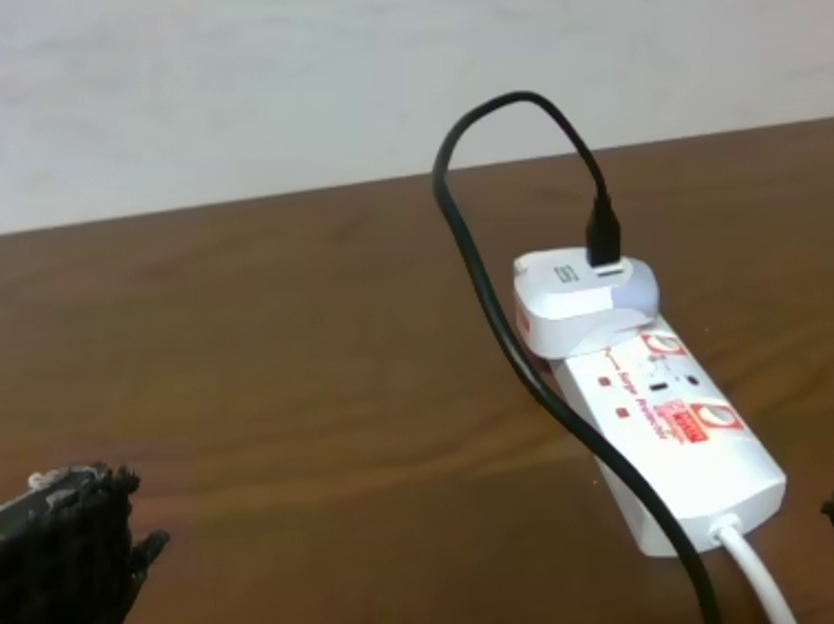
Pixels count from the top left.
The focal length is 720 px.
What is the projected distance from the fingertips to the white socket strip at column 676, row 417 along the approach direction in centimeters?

~18.4 centimeters.

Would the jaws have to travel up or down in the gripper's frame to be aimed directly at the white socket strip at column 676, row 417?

Down.

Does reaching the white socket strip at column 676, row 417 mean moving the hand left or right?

Right.

